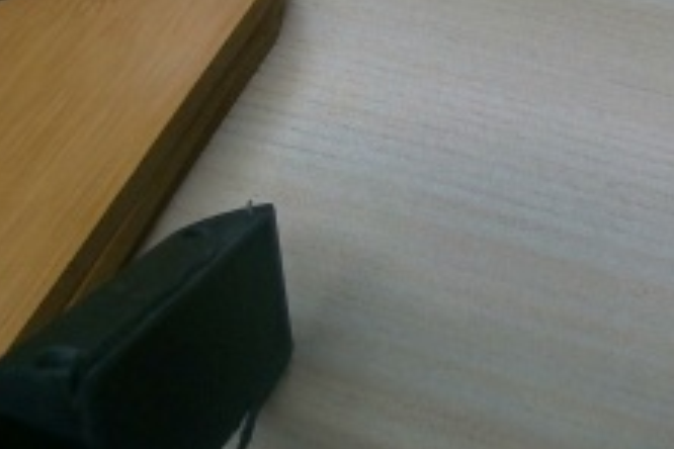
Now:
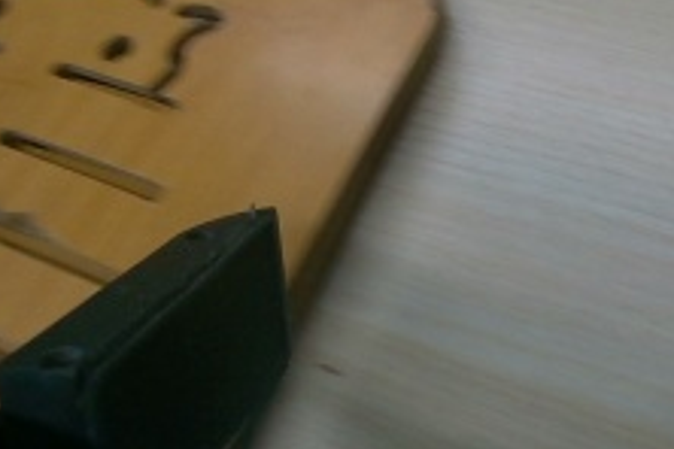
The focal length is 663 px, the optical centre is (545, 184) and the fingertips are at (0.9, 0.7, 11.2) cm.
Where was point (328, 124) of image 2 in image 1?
[136, 98]
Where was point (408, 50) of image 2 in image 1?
[236, 23]
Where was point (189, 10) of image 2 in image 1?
out of view
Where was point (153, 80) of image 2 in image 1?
out of view
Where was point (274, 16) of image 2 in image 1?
out of view
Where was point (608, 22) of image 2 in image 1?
[457, 1]
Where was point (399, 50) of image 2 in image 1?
[225, 23]
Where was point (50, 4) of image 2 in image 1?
out of view
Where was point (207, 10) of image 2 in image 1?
out of view
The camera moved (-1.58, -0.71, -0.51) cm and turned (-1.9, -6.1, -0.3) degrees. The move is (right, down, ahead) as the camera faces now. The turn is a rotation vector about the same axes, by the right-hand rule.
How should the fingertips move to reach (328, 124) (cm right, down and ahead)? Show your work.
Match in image 1: (136, 98)
Lens distortion: small
Corrected for the turn = (136, 98) rotated by (1.9, 6.1, 0.3) degrees = (227, 79)
Shift in x = 227 - 328 = -101 px
Pixels from centre = 227 - 545 = -318 px
Depth = (focal length * move right - pixels from centre * move ahead) / shift = (663 * (-1.58) - (-318) * (-0.51)) / (-101) = (-1047.54 - 162.18) / (-101) = -1209.72 / (-101) = 12.0 cm
Right of the camera = (x - centre x) * depth / focal length = (328 - 545) * 12.0 / 663 = -3.9 cm
Down from the camera = (y - centre y) * depth / focal length = (124 - 184) * 12.0 / 663 = -1.1 cm
Offset = (right, down, depth) - fingertips = (-3.9, -1.1, 12.0) - (0.9, 0.7, 11.2) = (-4.8, -1.8, 0.8) cm
Between the fingers? maybe
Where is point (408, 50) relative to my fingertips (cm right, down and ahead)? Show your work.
Match in image 1: (236, 23)
Lens distortion: small
Corrected for the turn = (236, 23) rotated by (1.9, 6.1, 0.3) degrees = (317, 5)
Shift in x = 317 - 408 = -91 px
Pixels from centre = 317 - 545 = -228 px
Depth = (focal length * move right - pixels from centre * move ahead) / shift = (663 * (-1.58) - (-228) * (-0.51)) / (-91) = (-1047.54 - 116.28) / (-91) = -1163.82 / (-91) = 12.8 cm
Right of the camera = (x - centre x) * depth / focal length = (408 - 545) * 12.8 / 663 = -2.6 cm
Down from the camera = (y - centre y) * depth / focal length = (50 - 184) * 12.8 / 663 = -2.6 cm
Offset = (right, down, depth) - fingertips = (-2.6, -2.6, 12.8) - (0.9, 0.7, 11.2) = (-3.5, -3.3, 1.6) cm
Between the fingers? no
